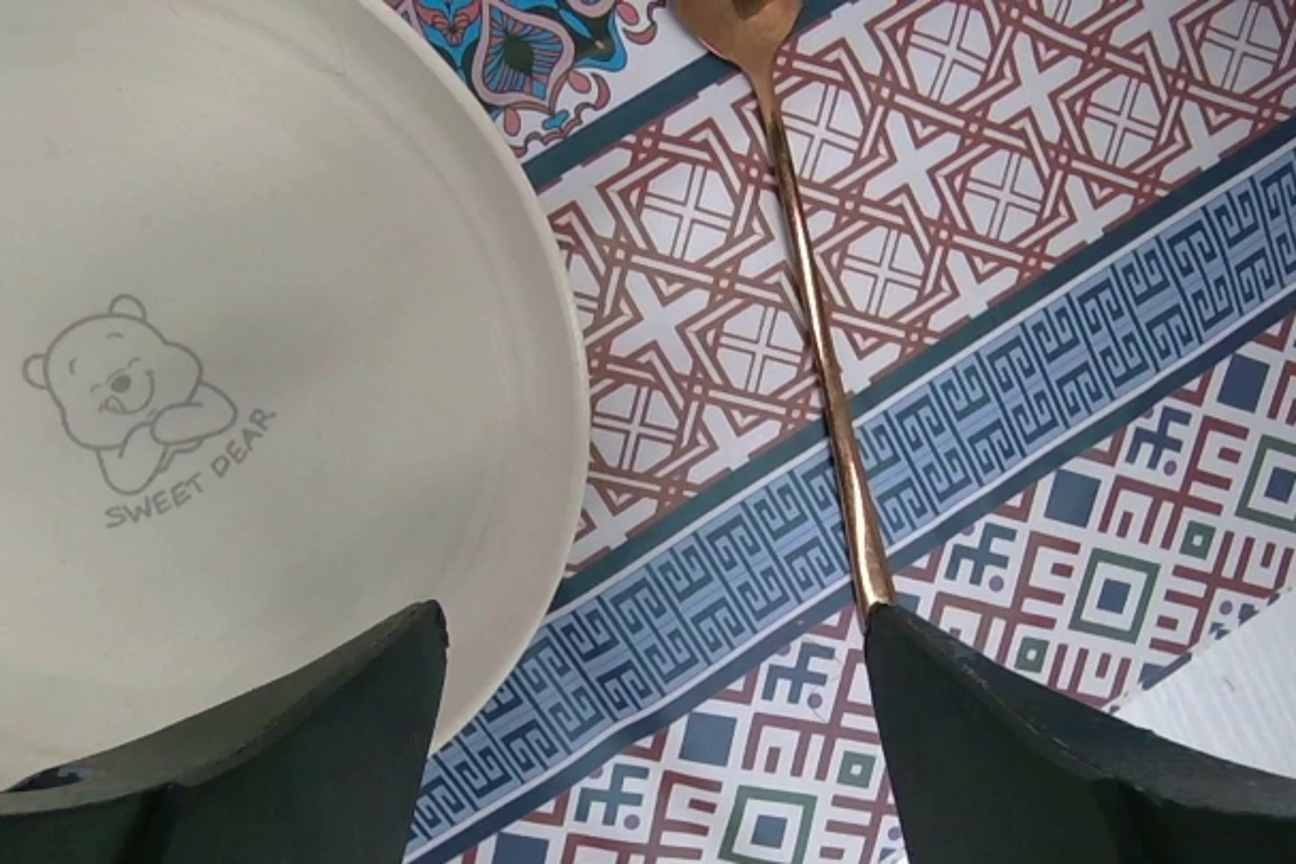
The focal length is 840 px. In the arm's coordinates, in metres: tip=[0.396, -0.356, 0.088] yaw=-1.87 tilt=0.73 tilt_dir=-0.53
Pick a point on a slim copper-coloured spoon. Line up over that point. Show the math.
Slim copper-coloured spoon: at (746, 30)
Going straight down, the gripper lands at: (601, 541)
Offset right in the picture ≈ 0.035 m
Offset up in the picture ≈ 0.124 m
Picture right, in the arm's axes = (cos(yaw), sin(yaw)) = (cos(-1.87), sin(-1.87)) = (-0.295, -0.956)
Picture up, in the arm's axes = (-sin(yaw), cos(yaw)) = (0.956, -0.295)
Move = offset right · picture right + offset up · picture up = 0.035 · (-0.295, -0.956) + 0.124 · (0.956, -0.295) = (0.108, -0.070) m
New position = tip + move = (0.396, -0.356) + (0.108, -0.070) = (0.504, -0.426) m
Length of the move = √(0.108² + (-0.070)²) = 0.129 m
Lined up before moving (within 0.02 m)? 0.129 ≥ 0.02, so no
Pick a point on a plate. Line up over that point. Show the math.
Plate: at (280, 374)
Going straight down, the gripper lands at: (601, 541)
Offset right in the picture ≈ -0.075 m
Offset up in the picture ≈ 0.044 m
Picture right, in the arm's axes = (cos(yaw), sin(yaw)) = (cos(-1.87), sin(-1.87)) = (-0.295, -0.956)
Picture up, in the arm's axes = (-sin(yaw), cos(yaw)) = (0.956, -0.295)
Move = offset right · picture right + offset up · picture up = -0.075 · (-0.295, -0.956) + 0.044 · (0.956, -0.295) = (0.064, 0.059) m
New position = tip + move = (0.396, -0.356) + (0.064, 0.059) = (0.460, -0.297) m
Length of the move = √(0.064² + 0.059²) = 0.087 m
Lined up before moving (within 0.02 m)? 0.087 ≥ 0.02, so no
